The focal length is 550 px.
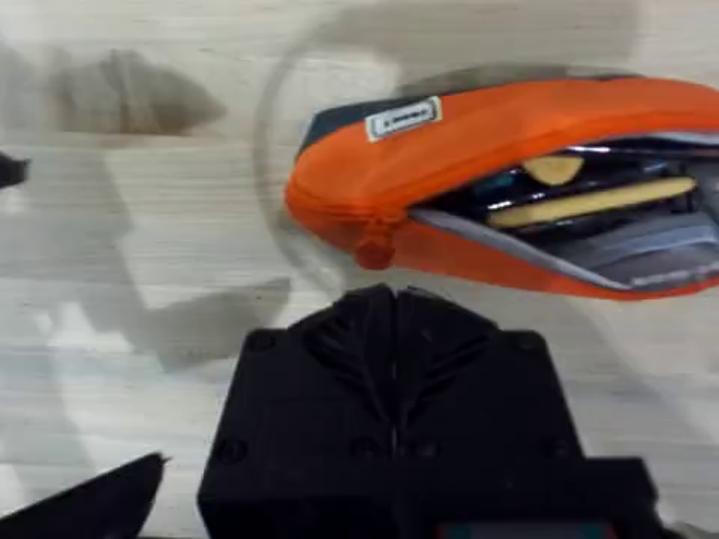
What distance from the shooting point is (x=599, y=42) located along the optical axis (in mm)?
288

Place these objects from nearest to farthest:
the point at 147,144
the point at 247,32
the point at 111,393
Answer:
1. the point at 247,32
2. the point at 147,144
3. the point at 111,393

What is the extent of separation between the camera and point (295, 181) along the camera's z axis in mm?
272

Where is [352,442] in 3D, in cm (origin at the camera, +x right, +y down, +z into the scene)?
(-0.2, 4.2, 13.3)

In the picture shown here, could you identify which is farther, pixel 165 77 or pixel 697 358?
pixel 697 358

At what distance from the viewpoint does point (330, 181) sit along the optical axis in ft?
0.825

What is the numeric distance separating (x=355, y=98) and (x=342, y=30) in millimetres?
36

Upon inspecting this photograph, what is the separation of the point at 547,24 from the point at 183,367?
0.989 feet

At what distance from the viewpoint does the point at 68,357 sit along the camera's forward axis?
0.367 meters

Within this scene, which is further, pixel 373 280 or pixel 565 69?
pixel 373 280

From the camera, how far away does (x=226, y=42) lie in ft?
0.990

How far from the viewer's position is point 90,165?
32.7 centimetres

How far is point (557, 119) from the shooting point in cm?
21.3

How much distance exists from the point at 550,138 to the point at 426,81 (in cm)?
11.1

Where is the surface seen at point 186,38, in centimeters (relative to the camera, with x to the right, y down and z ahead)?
(-9.4, -12.6, 30.2)

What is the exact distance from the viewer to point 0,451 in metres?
0.394

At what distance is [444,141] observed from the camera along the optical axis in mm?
237

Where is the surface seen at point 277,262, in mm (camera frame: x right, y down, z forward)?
(-50, -4, 339)

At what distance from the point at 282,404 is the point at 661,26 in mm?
283

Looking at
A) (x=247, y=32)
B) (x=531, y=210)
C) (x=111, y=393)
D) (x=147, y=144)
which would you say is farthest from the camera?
(x=111, y=393)

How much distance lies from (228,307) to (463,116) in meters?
0.190

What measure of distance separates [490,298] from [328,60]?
17.0 centimetres

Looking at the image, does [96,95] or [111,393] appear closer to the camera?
[96,95]
